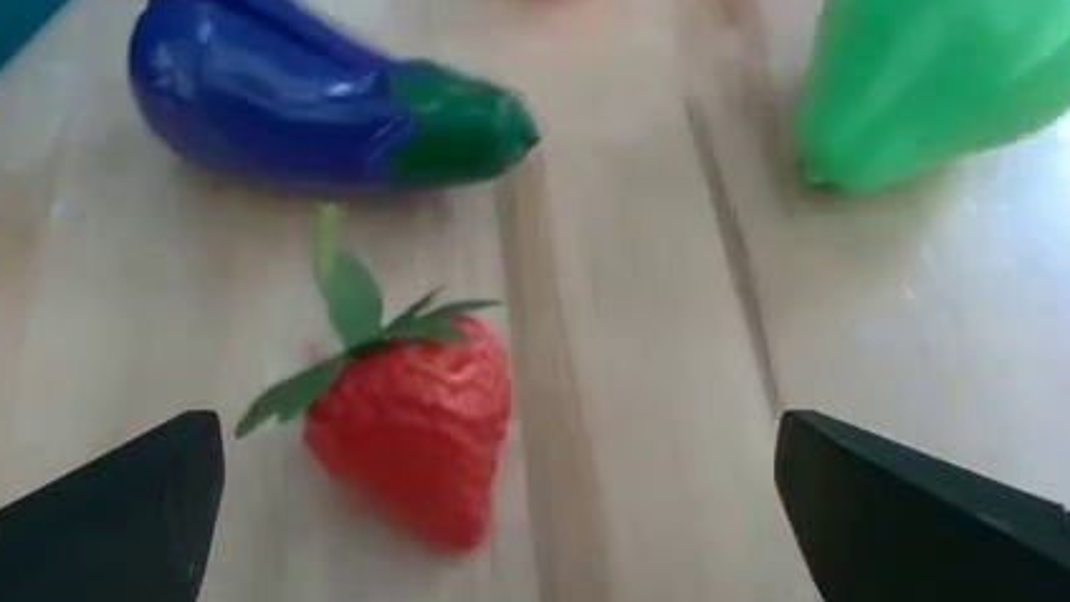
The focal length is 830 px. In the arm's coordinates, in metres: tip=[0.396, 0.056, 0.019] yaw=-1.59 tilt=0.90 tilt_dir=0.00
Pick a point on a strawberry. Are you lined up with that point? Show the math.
Strawberry: at (411, 423)
Spot straight below the gripper: (514, 508)
Gap right in the picture: about -0.015 m
Gap up in the picture: about 0.005 m
Picture right, in the arm's axes = (cos(yaw), sin(yaw)) = (cos(-1.59), sin(-1.59)) = (-0.019, -1.000)
Picture up, in the arm's axes = (-sin(yaw), cos(yaw)) = (1.000, -0.019)
Move = gap right * picture right + gap up * picture up = -0.015 * (-0.019, -1.000) + 0.005 * (1.000, -0.019) = (0.005, 0.015) m
New position = tip + move = (0.396, 0.056) + (0.005, 0.015) = (0.401, 0.071) m
Distance to move = sqrt(0.005^2 + 0.015^2) = 0.016 m
Lined up (within 0.02 m)? 0.016 < 0.02, so yes
